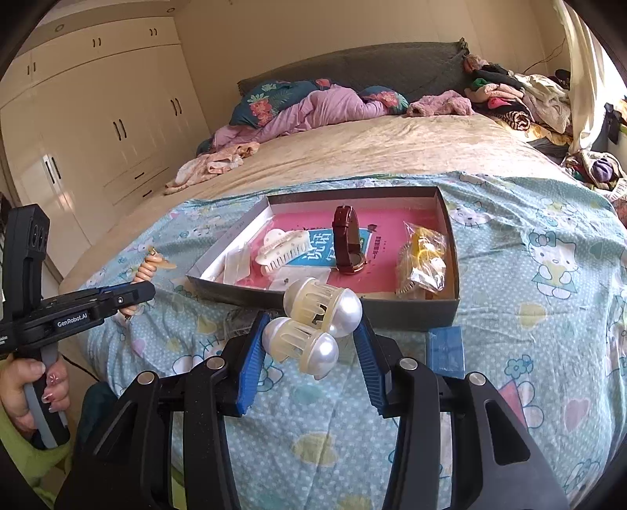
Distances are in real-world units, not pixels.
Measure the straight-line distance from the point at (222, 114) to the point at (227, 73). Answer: 0.52 m
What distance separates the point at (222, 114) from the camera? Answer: 2.34 m
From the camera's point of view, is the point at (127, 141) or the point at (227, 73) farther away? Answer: the point at (227, 73)
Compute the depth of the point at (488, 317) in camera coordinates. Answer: 0.17 m
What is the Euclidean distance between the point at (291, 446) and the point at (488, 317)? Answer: 0.20 m
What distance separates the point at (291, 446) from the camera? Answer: 0.14 m
